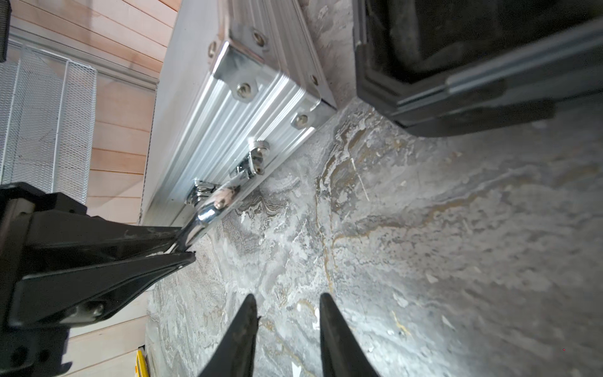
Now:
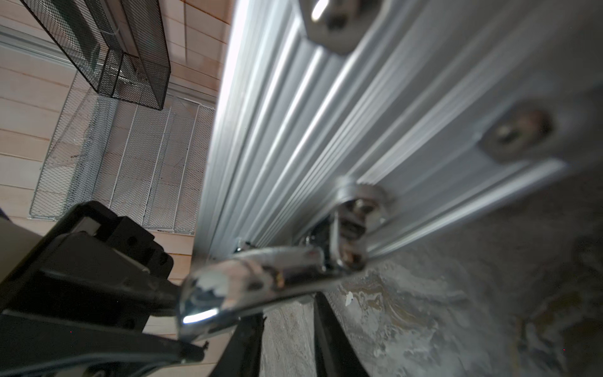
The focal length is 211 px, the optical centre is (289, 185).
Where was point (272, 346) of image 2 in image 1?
[190, 292]
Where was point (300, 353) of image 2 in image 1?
[212, 280]
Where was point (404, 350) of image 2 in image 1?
[273, 229]
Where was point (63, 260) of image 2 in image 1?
moved
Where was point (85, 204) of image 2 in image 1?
moved
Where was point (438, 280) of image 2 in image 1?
[288, 176]
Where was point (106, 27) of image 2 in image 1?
out of view
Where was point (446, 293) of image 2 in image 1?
[291, 182]
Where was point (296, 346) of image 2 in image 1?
[209, 276]
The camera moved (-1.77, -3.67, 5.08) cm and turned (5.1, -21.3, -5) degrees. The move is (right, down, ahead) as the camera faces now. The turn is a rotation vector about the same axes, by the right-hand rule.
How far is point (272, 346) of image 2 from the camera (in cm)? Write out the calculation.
Same point in image 1: (190, 292)
Lens distortion: small, but non-square pixels can throw off triangulation
Depth ≈ 30.2 cm
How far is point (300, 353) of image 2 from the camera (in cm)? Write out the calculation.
Same point in image 1: (212, 280)
Lens distortion: small, but non-square pixels can throw off triangulation
Depth ≈ 23.1 cm
